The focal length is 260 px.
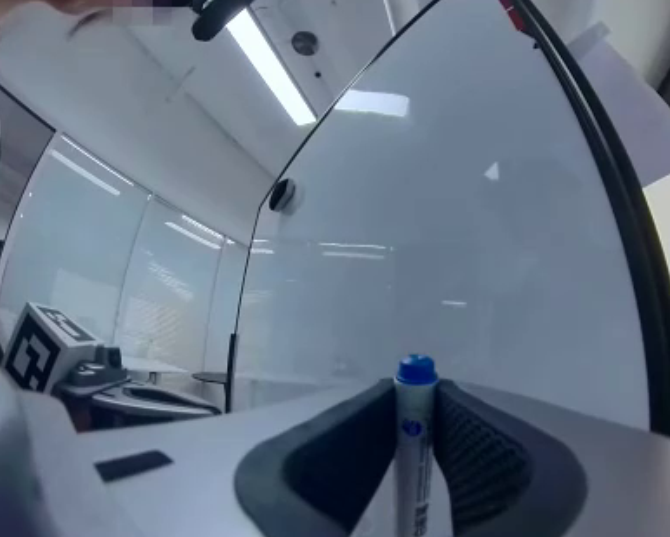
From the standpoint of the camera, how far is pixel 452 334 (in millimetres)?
188

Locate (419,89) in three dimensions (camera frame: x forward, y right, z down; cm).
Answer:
(30.1, 10.2, -24.8)

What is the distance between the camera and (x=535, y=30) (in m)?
0.144

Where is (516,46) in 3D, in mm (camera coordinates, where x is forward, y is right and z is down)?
(166, 164, -226)

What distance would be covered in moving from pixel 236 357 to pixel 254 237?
486 millimetres

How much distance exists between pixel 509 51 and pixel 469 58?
2.37 inches

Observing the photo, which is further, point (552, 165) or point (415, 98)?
point (415, 98)

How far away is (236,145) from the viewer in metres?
3.096

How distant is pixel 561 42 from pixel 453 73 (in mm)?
138

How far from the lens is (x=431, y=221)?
0.234 meters

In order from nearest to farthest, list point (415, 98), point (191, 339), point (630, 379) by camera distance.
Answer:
point (630, 379) < point (415, 98) < point (191, 339)

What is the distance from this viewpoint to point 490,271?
16.6 centimetres

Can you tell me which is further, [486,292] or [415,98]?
[415,98]

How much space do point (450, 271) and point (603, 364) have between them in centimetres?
13.2

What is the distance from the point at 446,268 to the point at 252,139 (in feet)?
10.995

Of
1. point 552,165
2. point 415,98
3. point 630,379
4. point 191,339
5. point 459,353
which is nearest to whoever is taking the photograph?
point 630,379

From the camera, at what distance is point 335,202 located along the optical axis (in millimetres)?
452

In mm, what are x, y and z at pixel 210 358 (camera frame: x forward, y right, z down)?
(3093, -1500, 1053)

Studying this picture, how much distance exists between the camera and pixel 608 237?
0.094 meters

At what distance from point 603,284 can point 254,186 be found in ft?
12.042

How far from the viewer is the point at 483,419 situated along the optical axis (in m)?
0.069

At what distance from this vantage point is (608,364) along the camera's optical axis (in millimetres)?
85

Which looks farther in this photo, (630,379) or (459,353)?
(459,353)
